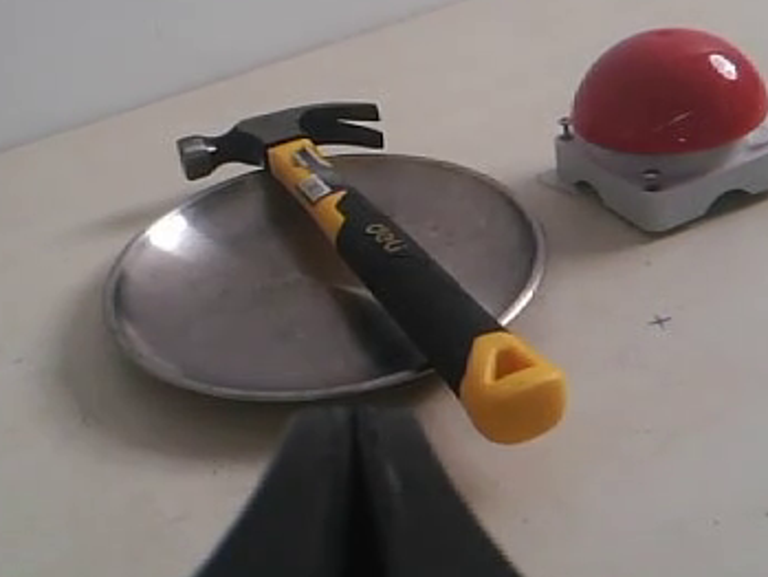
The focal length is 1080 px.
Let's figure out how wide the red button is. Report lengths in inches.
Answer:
3.4 in
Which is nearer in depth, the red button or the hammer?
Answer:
the hammer
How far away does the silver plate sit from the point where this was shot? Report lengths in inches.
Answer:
19.9 in
